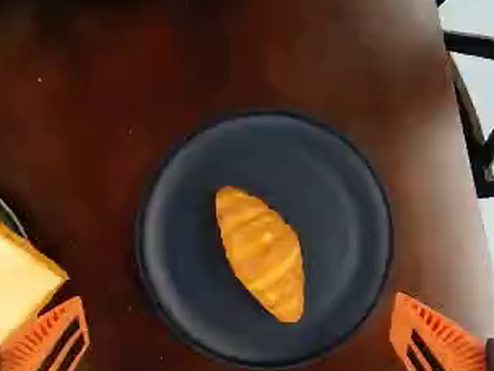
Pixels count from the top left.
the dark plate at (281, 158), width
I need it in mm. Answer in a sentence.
The real-world width of the dark plate at (281, 158) is close to 256 mm.

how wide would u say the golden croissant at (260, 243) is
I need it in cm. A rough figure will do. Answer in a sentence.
A gripper closing on the golden croissant at (260, 243) needs an opening of about 7 cm.

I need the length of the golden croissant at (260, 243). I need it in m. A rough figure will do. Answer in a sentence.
The span of the golden croissant at (260, 243) along its longest direction is 0.12 m.

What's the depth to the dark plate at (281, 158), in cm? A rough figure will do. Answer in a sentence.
The dark plate at (281, 158) lies at roughly 40 cm from the camera.

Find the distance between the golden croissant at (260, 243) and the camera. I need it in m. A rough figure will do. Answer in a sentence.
Looking through the camera, the golden croissant at (260, 243) is about 0.36 m away.

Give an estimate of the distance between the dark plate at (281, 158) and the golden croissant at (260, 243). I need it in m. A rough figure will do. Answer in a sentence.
As the crow flies, the dark plate at (281, 158) to the golden croissant at (260, 243) is 0.10 m.

